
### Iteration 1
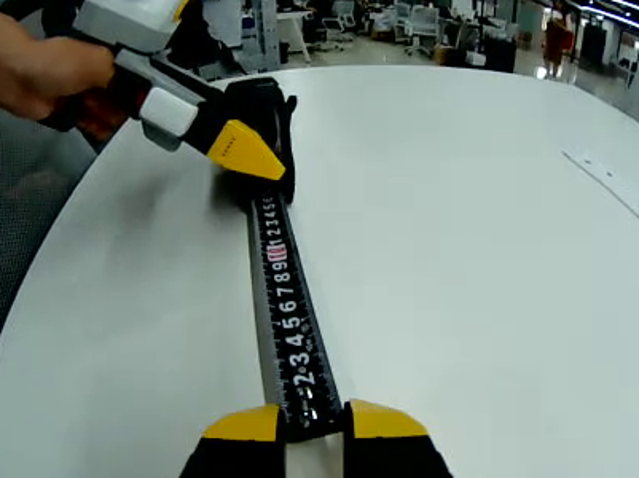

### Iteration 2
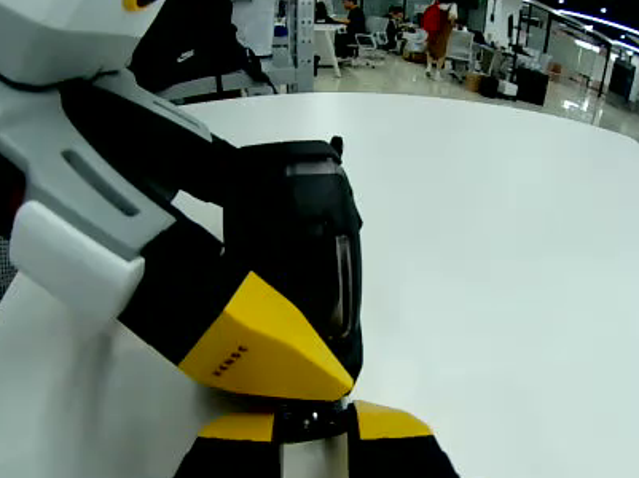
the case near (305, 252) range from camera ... 104 mm
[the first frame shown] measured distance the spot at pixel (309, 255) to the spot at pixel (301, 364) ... 93 mm
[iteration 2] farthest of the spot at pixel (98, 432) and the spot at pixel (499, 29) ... The spot at pixel (499, 29)
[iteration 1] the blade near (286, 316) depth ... 148 mm
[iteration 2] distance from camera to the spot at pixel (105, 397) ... 124 mm
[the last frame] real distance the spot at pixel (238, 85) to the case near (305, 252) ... 970 mm
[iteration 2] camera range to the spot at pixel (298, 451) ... 113 mm
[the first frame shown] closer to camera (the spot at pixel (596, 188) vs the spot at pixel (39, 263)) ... The spot at pixel (39, 263)
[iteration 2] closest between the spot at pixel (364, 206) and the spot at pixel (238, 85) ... The spot at pixel (364, 206)
